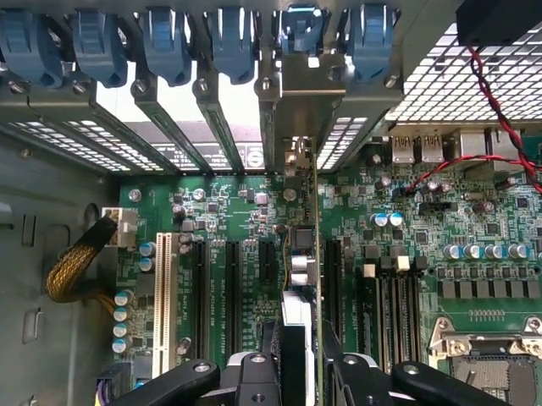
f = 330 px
[request] which one closer to camera, point [22, 89] or the big green motherboard at [475, 212]?
[A] point [22, 89]
[B] the big green motherboard at [475, 212]
[reply] [A]
[request] which one closer to camera, point [206, 284] or point [39, 180]?
[A] point [206, 284]
[B] point [39, 180]
[reply] [B]
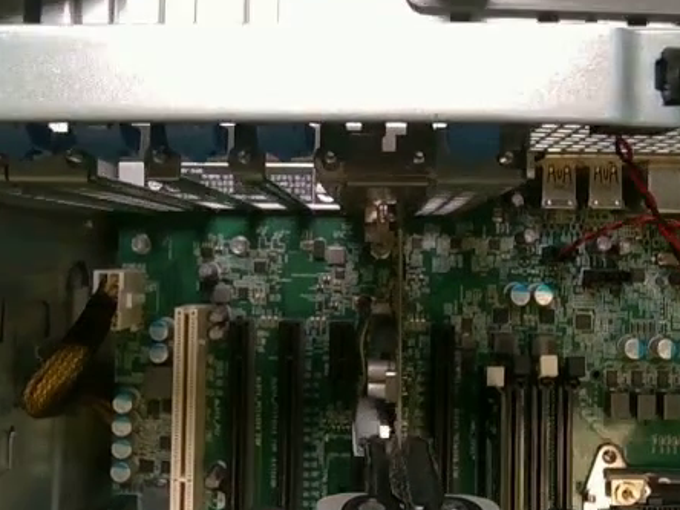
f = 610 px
[request] which one closer to camera, point [225, 483] or point [409, 198]?
[A] point [409, 198]
[B] point [225, 483]
[reply] [A]
[request] which one closer to camera, point [123, 37] or point [523, 262]?
[A] point [123, 37]
[B] point [523, 262]
[reply] [A]
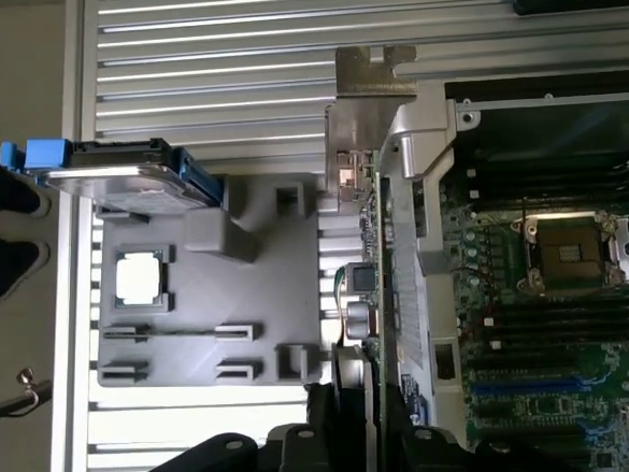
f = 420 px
[request] which one closer to camera, point [31, 331] or point [134, 116]?
[A] point [31, 331]
[B] point [134, 116]
[reply] [B]
[request] which one closer to camera, point [568, 385] or point [298, 69]?
[A] point [568, 385]
[B] point [298, 69]
[reply] [A]
